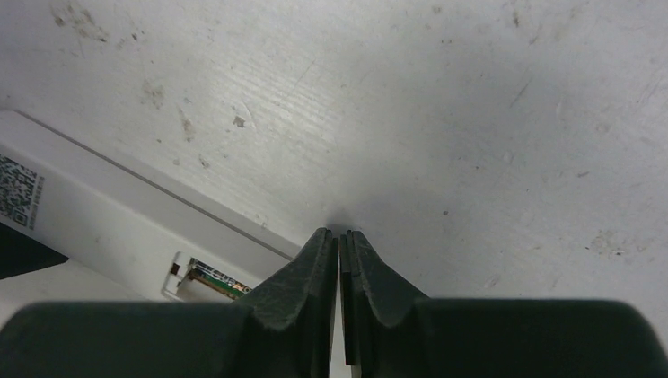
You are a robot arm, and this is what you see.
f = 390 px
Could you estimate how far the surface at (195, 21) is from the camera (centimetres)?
Depth: 13.0 centimetres.
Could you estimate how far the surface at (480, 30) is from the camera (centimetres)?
It's roughly 11.7 centimetres from the lens.
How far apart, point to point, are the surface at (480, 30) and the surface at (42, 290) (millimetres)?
About 221 millimetres.
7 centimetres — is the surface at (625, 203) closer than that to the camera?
No.
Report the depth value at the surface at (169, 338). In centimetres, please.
It's roughly 3.2 centimetres from the lens.
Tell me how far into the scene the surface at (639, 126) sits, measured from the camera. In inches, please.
Roughly 4.7 inches from the viewpoint.
